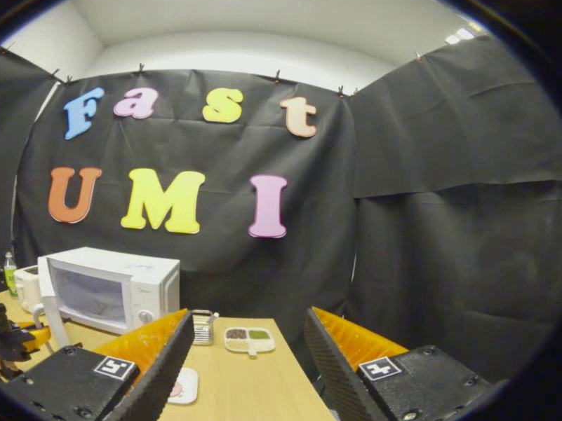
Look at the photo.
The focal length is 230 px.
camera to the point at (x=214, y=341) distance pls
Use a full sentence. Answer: Measured from the camera, the point at (x=214, y=341) is 58.5 cm away.
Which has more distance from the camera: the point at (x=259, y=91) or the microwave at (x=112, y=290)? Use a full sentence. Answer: Seen from the camera, of the microwave at (x=112, y=290) and the point at (x=259, y=91) the further one is the point at (x=259, y=91).
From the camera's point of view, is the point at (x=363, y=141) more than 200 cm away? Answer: No
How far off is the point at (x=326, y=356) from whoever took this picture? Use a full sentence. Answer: The distance between the lens and the point at (x=326, y=356) is 9.4 cm.
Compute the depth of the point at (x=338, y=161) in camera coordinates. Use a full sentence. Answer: The camera is separated from the point at (x=338, y=161) by 110.5 cm.
